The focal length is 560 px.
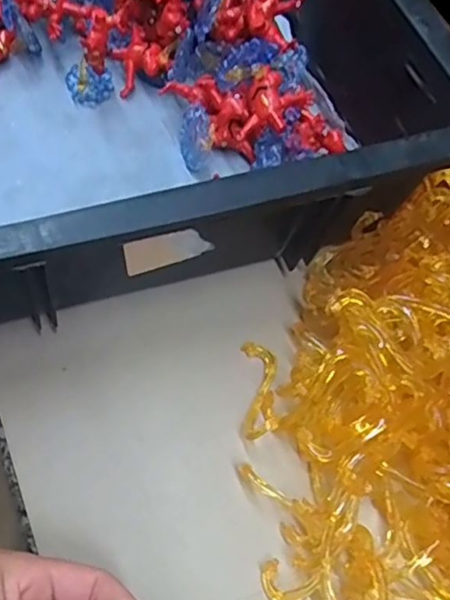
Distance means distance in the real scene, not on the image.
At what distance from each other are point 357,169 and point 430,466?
14.3cm

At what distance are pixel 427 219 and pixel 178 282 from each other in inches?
5.39

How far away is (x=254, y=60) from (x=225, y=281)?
0.131 metres

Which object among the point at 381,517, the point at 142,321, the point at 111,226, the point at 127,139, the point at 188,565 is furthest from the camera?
the point at 127,139

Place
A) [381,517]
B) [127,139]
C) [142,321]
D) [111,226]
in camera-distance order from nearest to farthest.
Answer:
[111,226] → [381,517] → [142,321] → [127,139]

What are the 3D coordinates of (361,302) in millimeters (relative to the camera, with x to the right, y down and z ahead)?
(63, 4, 299)

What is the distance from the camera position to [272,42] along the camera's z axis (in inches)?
14.34

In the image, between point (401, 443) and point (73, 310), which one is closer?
point (401, 443)

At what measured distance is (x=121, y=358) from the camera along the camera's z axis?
311 millimetres

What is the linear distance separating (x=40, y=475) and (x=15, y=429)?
0.028m

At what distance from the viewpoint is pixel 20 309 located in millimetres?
295

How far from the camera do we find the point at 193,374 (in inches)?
12.47

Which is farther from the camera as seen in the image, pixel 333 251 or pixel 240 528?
pixel 333 251

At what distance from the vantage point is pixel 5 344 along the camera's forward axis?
29.6 centimetres

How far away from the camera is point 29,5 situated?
38.2cm

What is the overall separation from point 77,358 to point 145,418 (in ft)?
0.166

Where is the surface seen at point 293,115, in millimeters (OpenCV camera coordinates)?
(37, -109, 380)

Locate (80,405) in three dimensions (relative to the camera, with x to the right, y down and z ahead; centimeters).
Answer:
(-7.9, 5.8, 29.3)

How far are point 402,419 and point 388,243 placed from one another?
0.360 feet

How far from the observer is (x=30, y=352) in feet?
0.974

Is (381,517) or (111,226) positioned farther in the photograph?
(381,517)

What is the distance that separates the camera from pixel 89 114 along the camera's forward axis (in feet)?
1.256

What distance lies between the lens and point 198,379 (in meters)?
0.316
